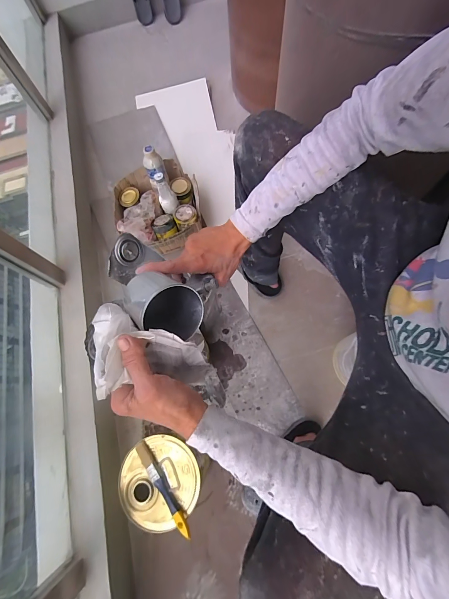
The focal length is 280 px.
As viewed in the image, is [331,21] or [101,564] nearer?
[331,21]

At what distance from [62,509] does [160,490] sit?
0.829ft

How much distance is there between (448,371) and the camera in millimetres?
300

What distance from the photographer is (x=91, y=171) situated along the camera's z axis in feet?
3.377

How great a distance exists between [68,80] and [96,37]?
0.255 meters

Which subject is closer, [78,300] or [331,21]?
[331,21]

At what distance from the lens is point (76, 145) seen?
39.77 inches

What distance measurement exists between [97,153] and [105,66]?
553 mm

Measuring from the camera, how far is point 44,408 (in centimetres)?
66.5

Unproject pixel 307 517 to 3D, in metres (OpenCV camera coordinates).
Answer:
(0.075, 0.201, 0.273)

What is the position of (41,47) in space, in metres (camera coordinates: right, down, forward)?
(-0.782, -1.077, 1.107)

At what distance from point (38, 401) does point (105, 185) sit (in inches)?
30.96

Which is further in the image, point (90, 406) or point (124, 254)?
point (90, 406)

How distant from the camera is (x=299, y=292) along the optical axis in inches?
34.04

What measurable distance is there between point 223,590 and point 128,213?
100.0 centimetres

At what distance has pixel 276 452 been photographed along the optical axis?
0.990ft

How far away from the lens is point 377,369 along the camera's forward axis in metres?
0.446

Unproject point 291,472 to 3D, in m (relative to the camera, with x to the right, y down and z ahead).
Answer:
(0.064, 0.168, 0.286)

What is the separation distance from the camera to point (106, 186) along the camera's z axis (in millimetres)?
1037

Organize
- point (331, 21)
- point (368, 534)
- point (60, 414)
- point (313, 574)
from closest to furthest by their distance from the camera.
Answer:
1. point (368, 534)
2. point (313, 574)
3. point (331, 21)
4. point (60, 414)

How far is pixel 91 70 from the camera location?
3.986ft

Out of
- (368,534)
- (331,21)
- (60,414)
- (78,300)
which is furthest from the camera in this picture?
(78,300)

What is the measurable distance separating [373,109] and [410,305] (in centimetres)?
24.7
